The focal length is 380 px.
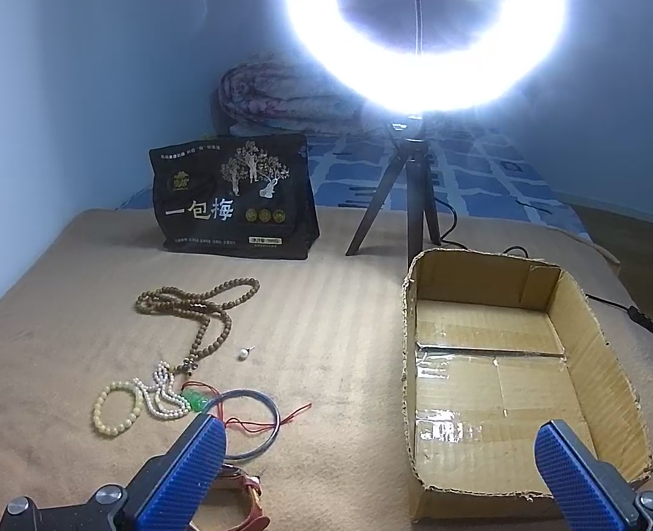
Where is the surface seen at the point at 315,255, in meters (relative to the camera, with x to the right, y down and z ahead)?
(-0.015, -0.013, 0.498)

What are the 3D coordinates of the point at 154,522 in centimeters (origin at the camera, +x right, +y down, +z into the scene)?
(-4.1, 5.4, 6.2)

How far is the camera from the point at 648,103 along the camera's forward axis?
3.804 feet

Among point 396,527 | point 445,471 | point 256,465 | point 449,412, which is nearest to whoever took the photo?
point 396,527

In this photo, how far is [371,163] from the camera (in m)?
0.888

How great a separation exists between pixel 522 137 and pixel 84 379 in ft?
5.801

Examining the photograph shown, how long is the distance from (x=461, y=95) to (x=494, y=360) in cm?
26.7

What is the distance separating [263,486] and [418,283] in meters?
0.254

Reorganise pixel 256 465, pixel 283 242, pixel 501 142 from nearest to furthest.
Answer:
pixel 256 465 → pixel 283 242 → pixel 501 142

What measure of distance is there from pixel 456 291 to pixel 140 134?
83.6 centimetres

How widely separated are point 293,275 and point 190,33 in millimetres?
926

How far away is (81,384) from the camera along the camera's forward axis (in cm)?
31.4

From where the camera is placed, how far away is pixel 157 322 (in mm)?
395

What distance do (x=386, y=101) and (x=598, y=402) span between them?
1.169 ft

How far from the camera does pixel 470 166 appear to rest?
891 millimetres

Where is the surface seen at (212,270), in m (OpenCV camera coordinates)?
(-0.151, 0.005, 0.479)

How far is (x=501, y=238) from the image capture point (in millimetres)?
529

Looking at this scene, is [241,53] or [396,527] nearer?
[396,527]

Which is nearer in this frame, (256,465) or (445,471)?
(445,471)

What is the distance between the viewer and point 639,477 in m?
0.141

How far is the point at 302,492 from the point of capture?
22.7cm

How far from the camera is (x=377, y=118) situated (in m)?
1.099

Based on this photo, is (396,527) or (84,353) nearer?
(396,527)
